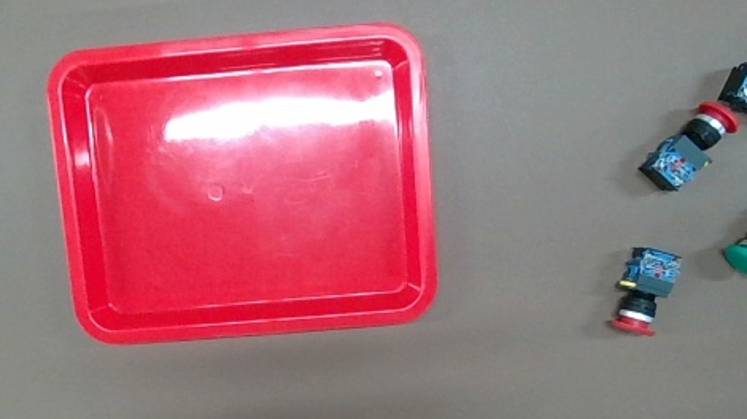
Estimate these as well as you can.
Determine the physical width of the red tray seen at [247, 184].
Close to 328 millimetres.
